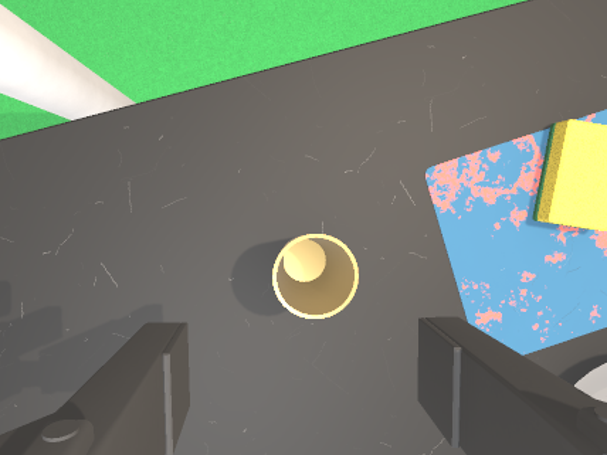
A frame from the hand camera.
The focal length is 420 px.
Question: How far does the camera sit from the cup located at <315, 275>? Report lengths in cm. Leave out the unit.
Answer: 39.5

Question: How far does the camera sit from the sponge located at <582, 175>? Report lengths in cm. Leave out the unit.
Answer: 39.1

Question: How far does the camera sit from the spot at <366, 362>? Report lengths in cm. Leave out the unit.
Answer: 41.2

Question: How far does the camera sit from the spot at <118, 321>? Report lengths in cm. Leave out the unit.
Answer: 38.2

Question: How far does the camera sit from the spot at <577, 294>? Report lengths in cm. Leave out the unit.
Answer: 42.9

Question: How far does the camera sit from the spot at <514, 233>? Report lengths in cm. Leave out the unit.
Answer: 41.6

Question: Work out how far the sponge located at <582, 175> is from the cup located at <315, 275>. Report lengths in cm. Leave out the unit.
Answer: 25.2

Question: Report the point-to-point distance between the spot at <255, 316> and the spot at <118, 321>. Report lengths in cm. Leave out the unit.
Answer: 12.8

